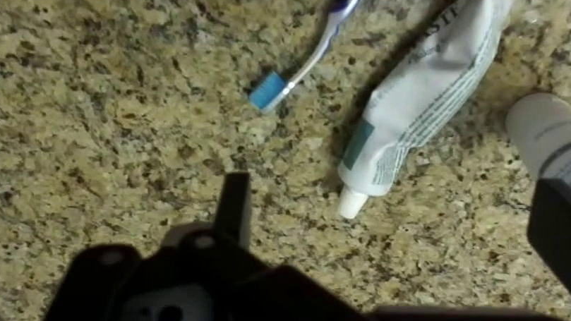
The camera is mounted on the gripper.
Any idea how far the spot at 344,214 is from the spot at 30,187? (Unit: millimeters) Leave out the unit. 217
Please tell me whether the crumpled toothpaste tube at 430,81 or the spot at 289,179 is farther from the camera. spot at 289,179
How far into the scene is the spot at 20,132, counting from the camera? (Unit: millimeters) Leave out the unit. 340
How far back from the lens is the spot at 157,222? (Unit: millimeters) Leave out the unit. 380
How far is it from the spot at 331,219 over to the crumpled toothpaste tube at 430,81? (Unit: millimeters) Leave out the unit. 136
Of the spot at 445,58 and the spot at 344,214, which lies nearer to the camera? spot at 445,58
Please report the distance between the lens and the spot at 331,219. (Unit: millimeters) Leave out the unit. 372
